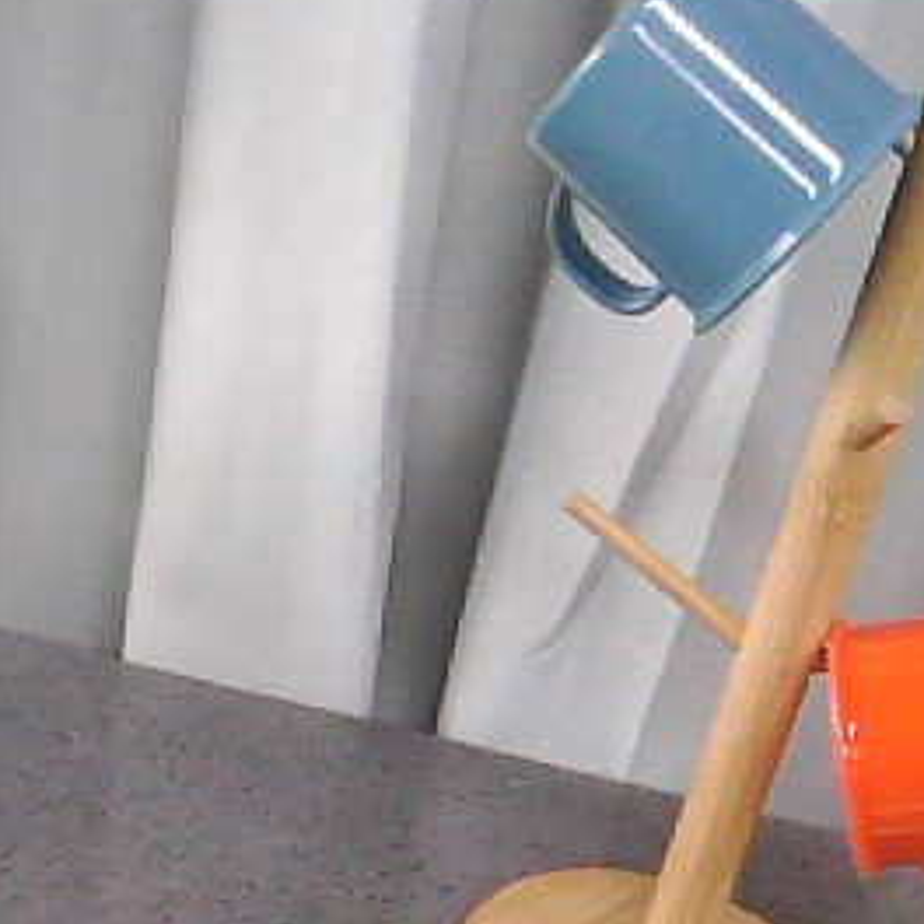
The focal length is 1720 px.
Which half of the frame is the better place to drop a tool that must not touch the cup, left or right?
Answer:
left
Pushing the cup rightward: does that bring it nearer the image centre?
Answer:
no
